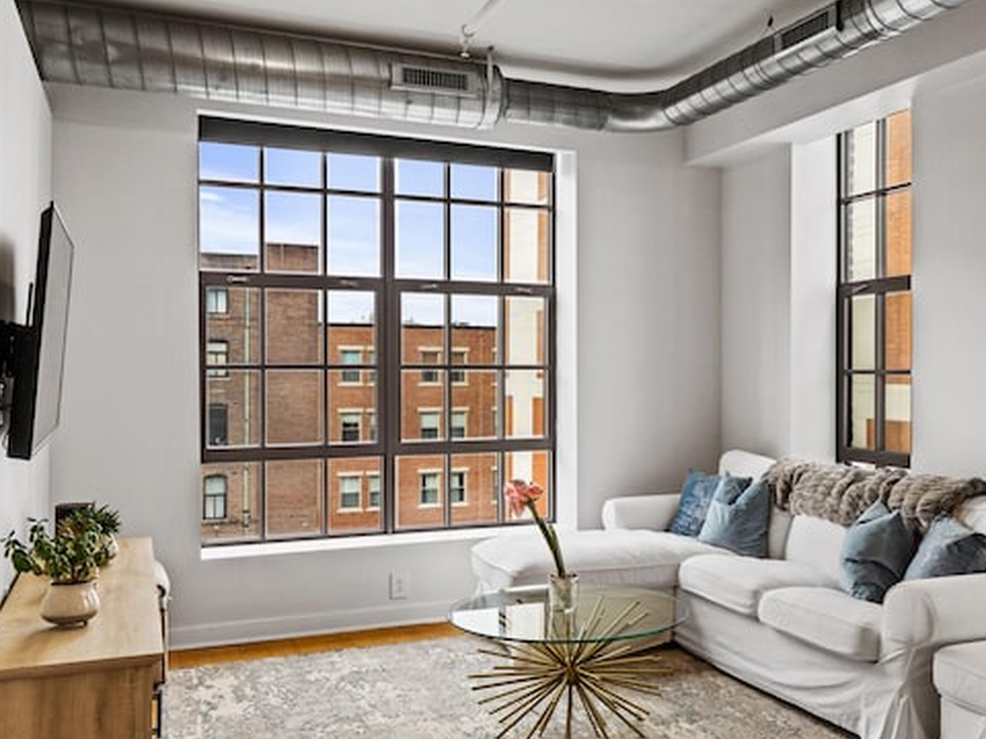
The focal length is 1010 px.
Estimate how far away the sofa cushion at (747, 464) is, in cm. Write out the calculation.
Edges: (719, 459), (773, 465)
Real span ≈ 31.8 cm
Span in the image = sqrt((773 - 719)^2 + (465 - 459)^2) = 54 px
Distance from the camera = focal length * real span / span in the image = 1010 * 31.8 / 54 = 594.8 cm
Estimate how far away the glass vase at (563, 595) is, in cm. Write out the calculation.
Edges: (566, 574), (566, 612)
Real span ≈ 14.9 cm
Span in the image = 612 - 574 = 38 px
Distance from the camera = focal length * real span / span in the image = 1010 * 14.9 / 38 = 396.0 cm
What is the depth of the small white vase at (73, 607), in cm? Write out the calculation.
Edges: (40, 605), (100, 605)
Real span ≈ 16.5 cm
Span in the image = 100 - 40 = 60 px
Distance from the camera = focal length * real span / span in the image = 1010 * 16.5 / 60 = 277.8 cm
